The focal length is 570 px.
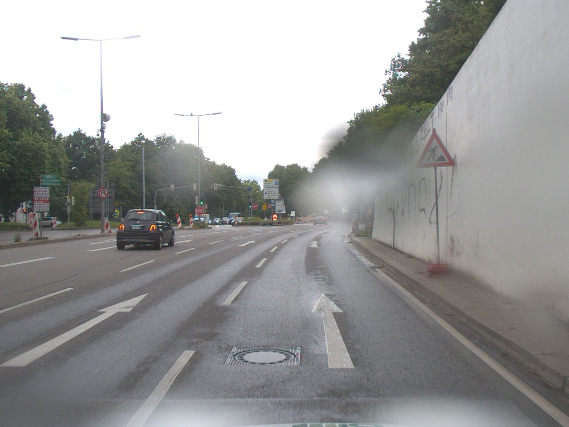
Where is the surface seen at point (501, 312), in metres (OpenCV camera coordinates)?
(2.95, 1.28, 7.72)

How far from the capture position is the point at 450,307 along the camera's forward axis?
875 cm

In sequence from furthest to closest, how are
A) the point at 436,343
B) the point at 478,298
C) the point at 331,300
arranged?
1. the point at 331,300
2. the point at 478,298
3. the point at 436,343

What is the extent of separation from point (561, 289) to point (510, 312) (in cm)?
81

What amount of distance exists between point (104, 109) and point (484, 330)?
104ft

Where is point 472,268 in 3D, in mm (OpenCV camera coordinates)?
(3625, 1012, 10917)

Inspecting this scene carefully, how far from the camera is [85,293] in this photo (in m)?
10.4

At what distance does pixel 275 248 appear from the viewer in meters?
22.9

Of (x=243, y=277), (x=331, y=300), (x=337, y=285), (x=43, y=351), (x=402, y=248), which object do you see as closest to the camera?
(x=43, y=351)

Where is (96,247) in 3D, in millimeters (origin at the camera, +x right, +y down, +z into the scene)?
(-7210, 1259, 22326)

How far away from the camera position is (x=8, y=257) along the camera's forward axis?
57.4 ft

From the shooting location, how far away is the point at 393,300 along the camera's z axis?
975cm

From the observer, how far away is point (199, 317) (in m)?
8.29

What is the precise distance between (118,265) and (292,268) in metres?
4.66

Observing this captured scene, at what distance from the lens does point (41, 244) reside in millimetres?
24065

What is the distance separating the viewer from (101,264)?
16.0 metres

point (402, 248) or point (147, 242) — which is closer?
point (402, 248)

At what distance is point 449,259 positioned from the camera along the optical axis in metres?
12.7

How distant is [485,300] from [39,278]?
9289mm

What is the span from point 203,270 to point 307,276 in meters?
2.91

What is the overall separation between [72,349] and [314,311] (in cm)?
354

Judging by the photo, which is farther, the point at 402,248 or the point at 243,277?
the point at 402,248

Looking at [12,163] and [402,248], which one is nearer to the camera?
[402,248]
